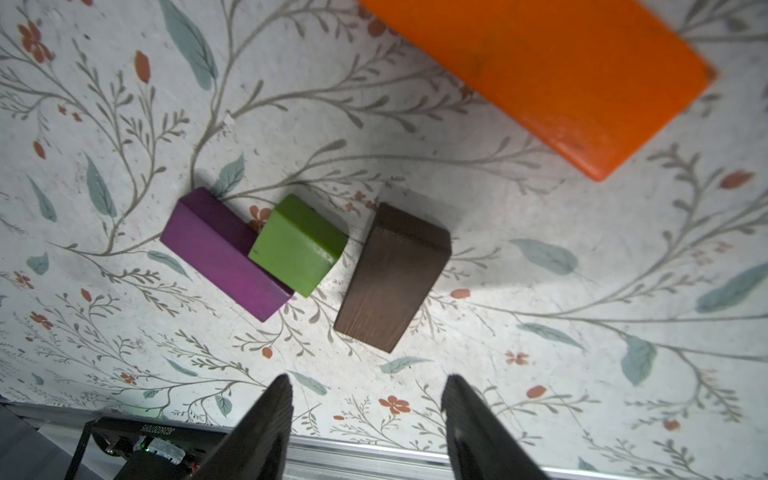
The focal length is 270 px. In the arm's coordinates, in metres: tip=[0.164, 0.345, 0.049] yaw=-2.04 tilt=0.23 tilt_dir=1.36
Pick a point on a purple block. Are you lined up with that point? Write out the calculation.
Purple block: pixel (224, 253)
Going straight down, the gripper lands at: (388, 328)
Offset right in the image ≈ -0.072 m
Offset up in the image ≈ 0.027 m
Image right, in the arm's axes = (cos(yaw), sin(yaw)) = (cos(-2.04), sin(-2.04)) = (-0.452, -0.892)
Image up, in the arm's axes = (-sin(yaw), cos(yaw)) = (0.892, -0.452)
Move = offset right * image right + offset up * image up = -0.072 * (-0.452, -0.892) + 0.027 * (0.892, -0.452) = (0.057, 0.052) m
Target = tip + move = (0.164, 0.345) + (0.057, 0.052) = (0.221, 0.397) m
Distance to move = sqrt(0.057^2 + 0.052^2) = 0.077 m
Lined up (within 0.02 m)? 0.077 >= 0.02, so no
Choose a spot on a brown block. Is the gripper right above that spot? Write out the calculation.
Brown block: pixel (393, 279)
Going straight down, the gripper lands at: (388, 328)
Offset right in the image ≈ 0.001 m
Offset up in the image ≈ 0.026 m
Image right, in the arm's axes = (cos(yaw), sin(yaw)) = (cos(-2.04), sin(-2.04)) = (-0.452, -0.892)
Image up, in the arm's axes = (-sin(yaw), cos(yaw)) = (0.892, -0.452)
Move = offset right * image right + offset up * image up = 0.001 * (-0.452, -0.892) + 0.026 * (0.892, -0.452) = (0.023, -0.013) m
Target = tip + move = (0.164, 0.345) + (0.023, -0.013) = (0.187, 0.332) m
Distance to move = sqrt(0.023^2 + (-0.013)^2) = 0.026 m
Lined up (within 0.02 m)? 0.026 >= 0.02, so no
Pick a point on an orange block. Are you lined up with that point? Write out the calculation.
Orange block: pixel (561, 79)
Going straight down, the gripper lands at: (388, 328)
Offset right in the image ≈ 0.039 m
Offset up in the image ≈ 0.091 m
Image right, in the arm's axes = (cos(yaw), sin(yaw)) = (cos(-2.04), sin(-2.04)) = (-0.452, -0.892)
Image up, in the arm's axes = (-sin(yaw), cos(yaw)) = (0.892, -0.452)
Move = offset right * image right + offset up * image up = 0.039 * (-0.452, -0.892) + 0.091 * (0.892, -0.452) = (0.064, -0.076) m
Target = tip + move = (0.164, 0.345) + (0.064, -0.076) = (0.228, 0.269) m
Distance to move = sqrt(0.064^2 + (-0.076)^2) = 0.099 m
Lined up (within 0.02 m)? 0.099 >= 0.02, so no
